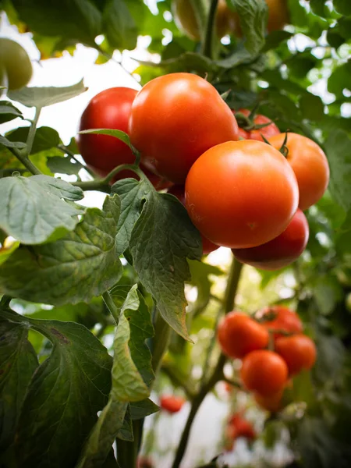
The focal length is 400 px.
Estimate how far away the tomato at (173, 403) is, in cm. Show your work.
Opposite edges: (159, 403), (184, 403)
Actual span: about 8.4 cm
Apparent span = 184 - 159 = 25 px
Distance from the camera = focal length * actual span / apparent span = 400 * 8.4 / 25 = 134.4 cm
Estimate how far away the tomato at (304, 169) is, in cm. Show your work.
Opposite edges: (280, 133), (313, 204)
Actual span: about 7.7 cm
Apparent span = sqrt((313 - 280)^2 + (204 - 133)^2) = 78 px
Distance from the camera = focal length * actual span / apparent span = 400 * 7.7 / 78 = 39.5 cm
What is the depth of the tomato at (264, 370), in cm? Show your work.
Opposite edges: (240, 372), (288, 372)
Actual span: about 8.6 cm
Apparent span = 288 - 240 = 48 px
Distance from the camera = focal length * actual span / apparent span = 400 * 8.6 / 48 = 71.7 cm
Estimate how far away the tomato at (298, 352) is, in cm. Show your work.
Opposite edges: (274, 350), (316, 350)
Actual span: about 8.2 cm
Apparent span = 316 - 274 = 42 px
Distance from the camera = focal length * actual span / apparent span = 400 * 8.2 / 42 = 78.1 cm
